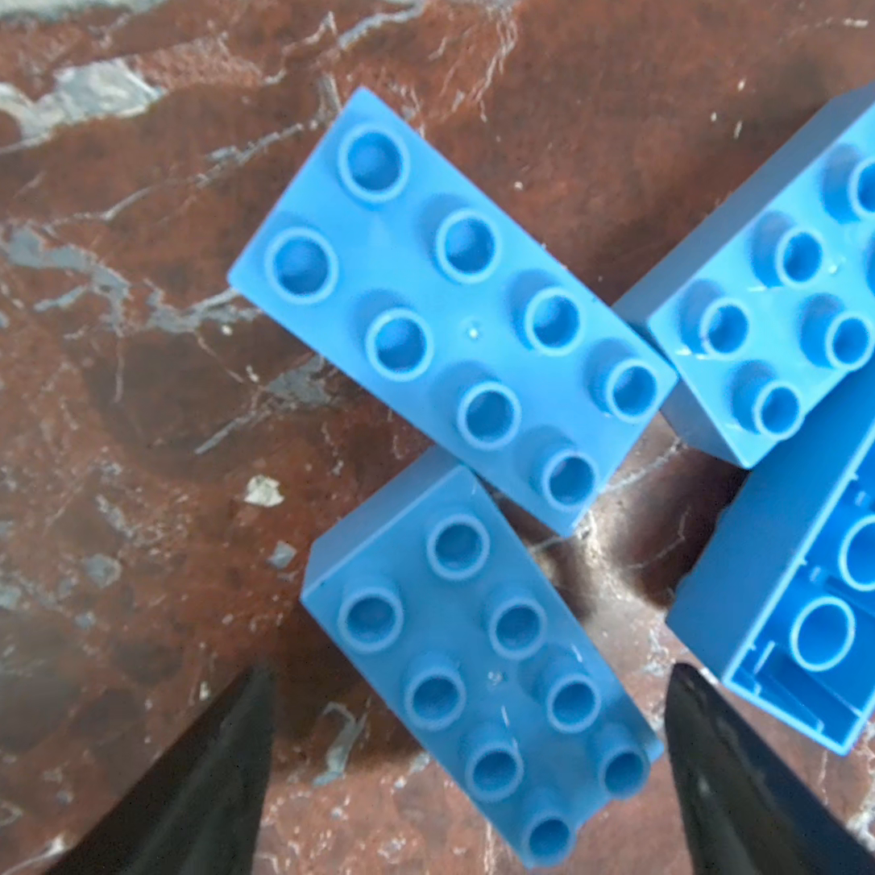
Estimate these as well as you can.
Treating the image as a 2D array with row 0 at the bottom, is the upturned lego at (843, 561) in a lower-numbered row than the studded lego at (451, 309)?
yes
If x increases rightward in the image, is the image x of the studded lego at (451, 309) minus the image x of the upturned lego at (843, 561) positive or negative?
negative
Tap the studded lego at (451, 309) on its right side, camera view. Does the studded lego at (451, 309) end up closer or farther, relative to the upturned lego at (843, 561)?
farther
